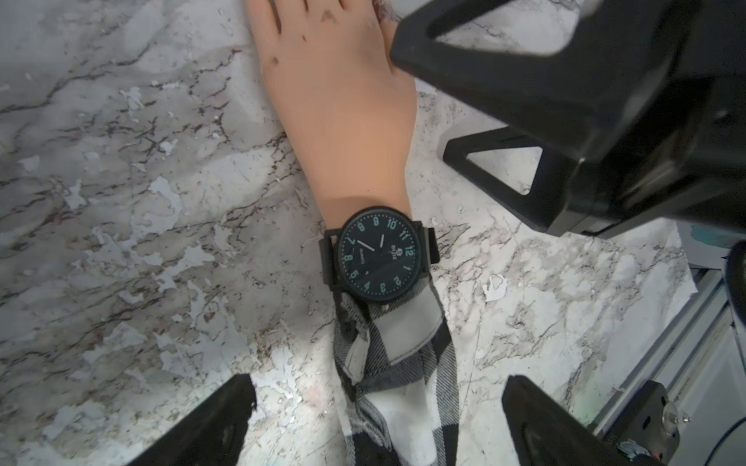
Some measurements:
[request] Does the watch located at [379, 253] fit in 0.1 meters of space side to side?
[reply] Yes.
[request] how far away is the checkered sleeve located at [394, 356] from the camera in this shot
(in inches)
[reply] 4.6 inches.
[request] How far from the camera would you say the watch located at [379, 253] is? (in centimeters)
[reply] 11.8 centimeters.
